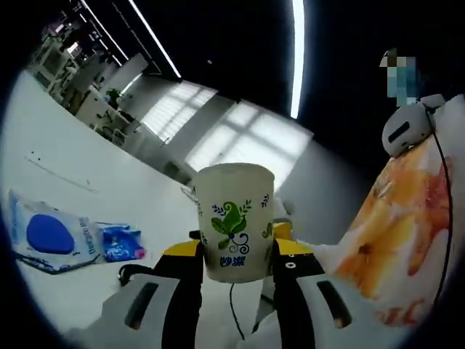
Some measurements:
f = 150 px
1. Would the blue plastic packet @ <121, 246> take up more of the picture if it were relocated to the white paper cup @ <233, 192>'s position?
yes
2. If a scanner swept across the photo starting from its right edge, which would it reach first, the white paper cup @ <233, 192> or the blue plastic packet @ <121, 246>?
the white paper cup
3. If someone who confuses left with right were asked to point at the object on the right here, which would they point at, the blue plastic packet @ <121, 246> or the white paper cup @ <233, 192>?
the blue plastic packet
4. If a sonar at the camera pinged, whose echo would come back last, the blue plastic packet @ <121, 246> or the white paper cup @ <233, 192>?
the blue plastic packet
